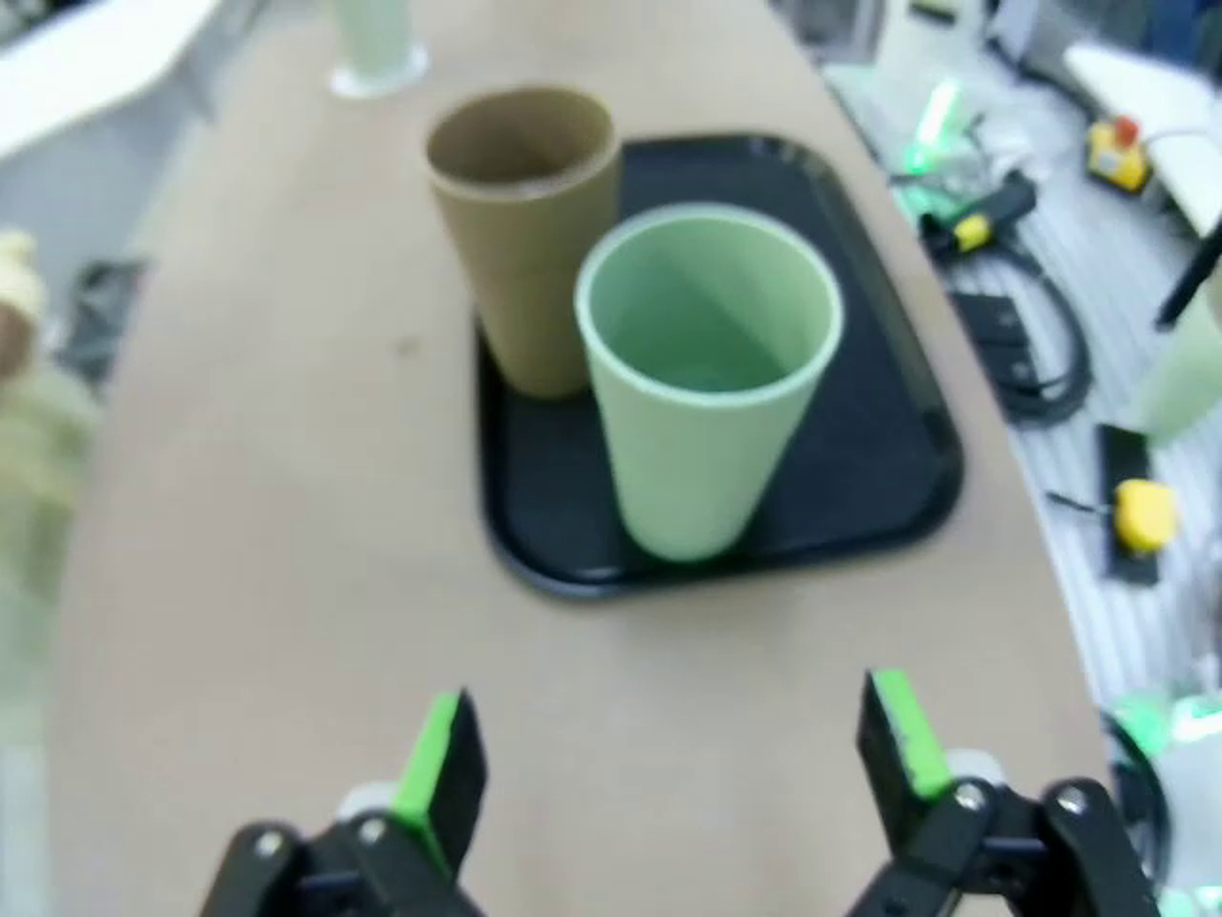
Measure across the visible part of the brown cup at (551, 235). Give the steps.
Physical size ≈ 7.0 cm
Edge pixels: (462, 263), (615, 216)
Apparent size = √((615 - 462)² + (263 - 216)²) = 160 px
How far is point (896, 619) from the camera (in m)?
0.326
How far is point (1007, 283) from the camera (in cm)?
61.5
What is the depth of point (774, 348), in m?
0.271
